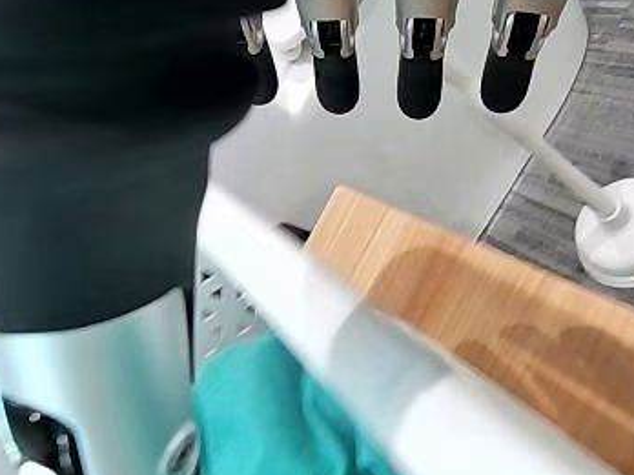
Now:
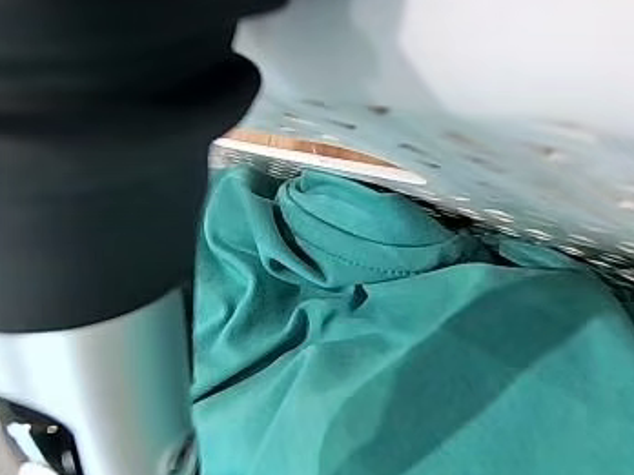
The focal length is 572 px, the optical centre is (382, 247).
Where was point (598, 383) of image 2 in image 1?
out of view
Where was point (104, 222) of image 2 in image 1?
on the gripper
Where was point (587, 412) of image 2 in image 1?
out of view
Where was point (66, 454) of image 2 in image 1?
on the gripper
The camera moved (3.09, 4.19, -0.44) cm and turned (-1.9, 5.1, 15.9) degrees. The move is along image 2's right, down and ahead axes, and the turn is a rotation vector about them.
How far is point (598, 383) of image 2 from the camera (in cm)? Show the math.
Same point in image 1: out of view, so can't triangulate
Depth ≈ 11.6 cm
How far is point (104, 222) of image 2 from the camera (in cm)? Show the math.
Same point in image 1: it moves with the camera, so can't triangulate
Depth ≈ 6.1 cm
